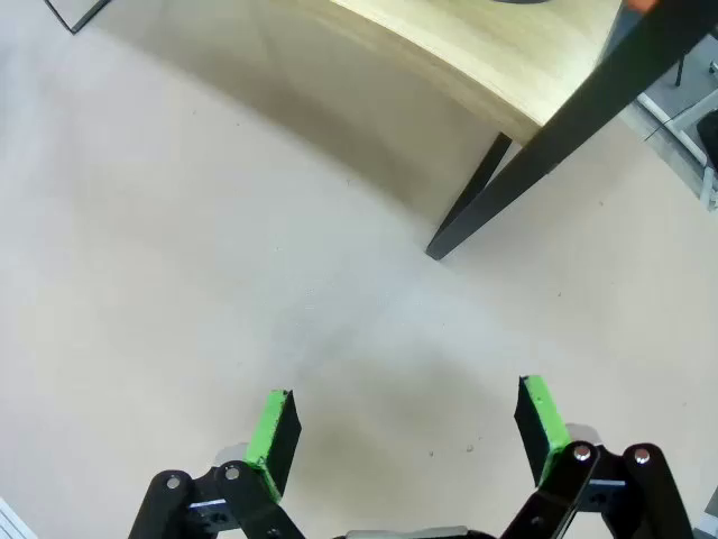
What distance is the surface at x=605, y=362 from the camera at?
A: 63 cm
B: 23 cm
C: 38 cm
B
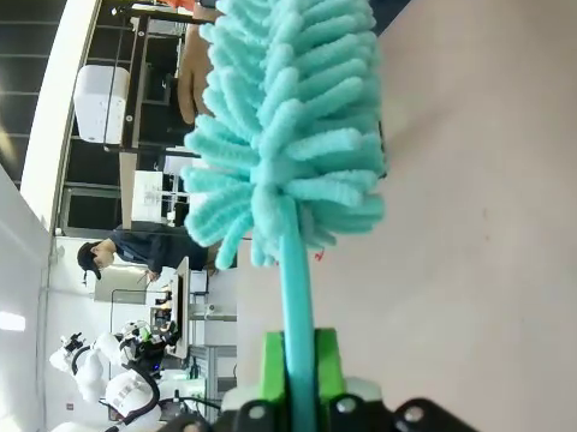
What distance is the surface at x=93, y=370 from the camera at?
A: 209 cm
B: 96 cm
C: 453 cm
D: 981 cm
A
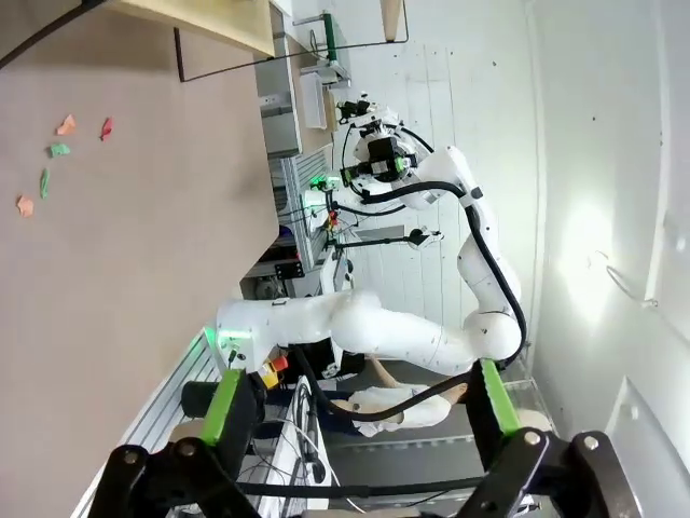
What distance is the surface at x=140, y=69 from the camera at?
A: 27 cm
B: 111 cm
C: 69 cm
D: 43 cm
D
